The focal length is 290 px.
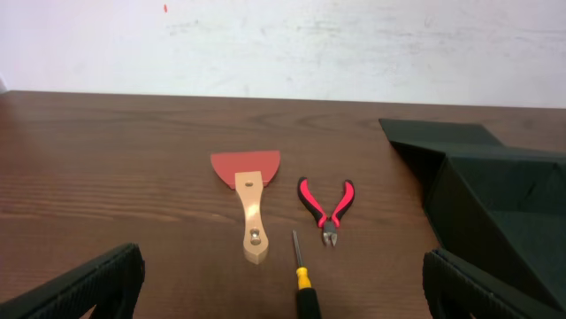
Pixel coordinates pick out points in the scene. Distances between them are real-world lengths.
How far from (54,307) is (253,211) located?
0.263 m

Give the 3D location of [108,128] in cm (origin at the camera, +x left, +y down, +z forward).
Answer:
(30.2, -5.3, 48.7)

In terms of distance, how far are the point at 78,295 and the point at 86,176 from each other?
384 millimetres

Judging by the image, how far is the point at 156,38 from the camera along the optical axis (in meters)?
0.548

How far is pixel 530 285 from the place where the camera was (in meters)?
0.195

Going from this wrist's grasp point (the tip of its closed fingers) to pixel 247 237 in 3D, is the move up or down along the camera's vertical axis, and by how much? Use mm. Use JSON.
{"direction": "down", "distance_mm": 45}

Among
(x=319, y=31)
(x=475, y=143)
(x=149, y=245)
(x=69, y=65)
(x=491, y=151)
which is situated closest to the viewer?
(x=149, y=245)

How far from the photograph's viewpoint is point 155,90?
608 millimetres

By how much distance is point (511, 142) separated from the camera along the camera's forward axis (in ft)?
1.633

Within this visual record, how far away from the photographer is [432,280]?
0.090 metres

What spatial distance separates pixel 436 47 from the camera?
553mm

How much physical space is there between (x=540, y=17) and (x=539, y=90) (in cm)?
15.6

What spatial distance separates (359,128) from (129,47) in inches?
18.51

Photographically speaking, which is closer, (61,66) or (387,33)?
(387,33)

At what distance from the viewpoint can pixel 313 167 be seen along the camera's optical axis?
0.421m

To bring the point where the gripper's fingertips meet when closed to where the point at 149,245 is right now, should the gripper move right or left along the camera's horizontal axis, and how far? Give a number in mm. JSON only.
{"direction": "left", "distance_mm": 141}

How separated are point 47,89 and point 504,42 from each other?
0.936 m

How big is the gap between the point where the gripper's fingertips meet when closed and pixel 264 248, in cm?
19.4

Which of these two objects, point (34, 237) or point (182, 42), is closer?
point (34, 237)

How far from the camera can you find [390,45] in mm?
552

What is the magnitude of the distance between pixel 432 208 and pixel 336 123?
0.245m

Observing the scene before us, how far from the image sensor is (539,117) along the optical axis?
587mm

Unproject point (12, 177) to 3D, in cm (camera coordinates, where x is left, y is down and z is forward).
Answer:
(35.8, 2.3, 37.4)

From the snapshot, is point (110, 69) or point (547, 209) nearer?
point (547, 209)

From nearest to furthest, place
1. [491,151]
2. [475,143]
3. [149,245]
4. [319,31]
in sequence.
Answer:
[149,245], [491,151], [475,143], [319,31]

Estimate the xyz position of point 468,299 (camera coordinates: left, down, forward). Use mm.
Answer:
(-47, 36, 73)

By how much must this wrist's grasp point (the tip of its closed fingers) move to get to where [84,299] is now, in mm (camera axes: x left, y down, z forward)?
(48, 0, -26)
